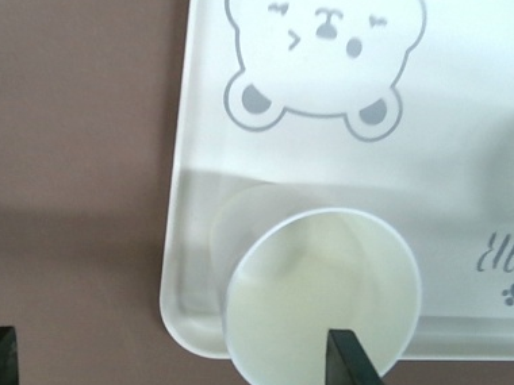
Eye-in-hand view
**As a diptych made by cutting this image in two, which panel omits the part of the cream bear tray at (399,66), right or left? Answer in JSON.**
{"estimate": "left"}

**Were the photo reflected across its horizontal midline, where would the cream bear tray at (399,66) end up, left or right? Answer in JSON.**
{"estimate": "right"}

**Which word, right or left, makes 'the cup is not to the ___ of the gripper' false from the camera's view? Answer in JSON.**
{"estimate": "right"}

